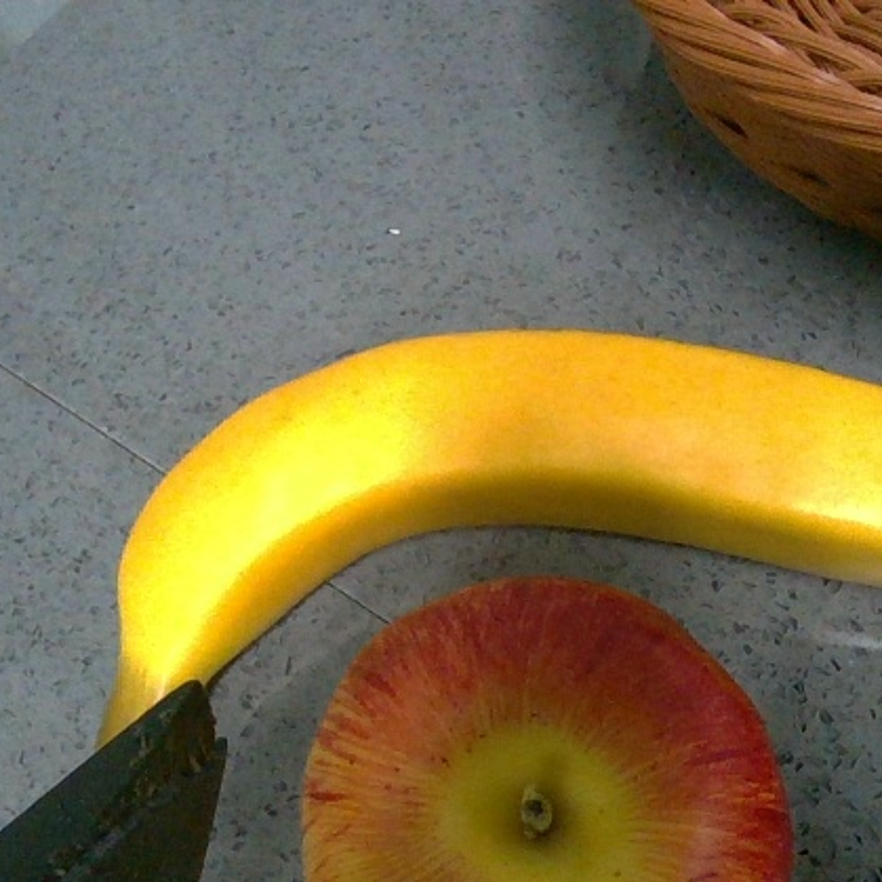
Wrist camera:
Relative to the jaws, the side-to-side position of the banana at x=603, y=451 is 1.5 centimetres right.
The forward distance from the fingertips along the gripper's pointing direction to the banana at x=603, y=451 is 6.2 centimetres.
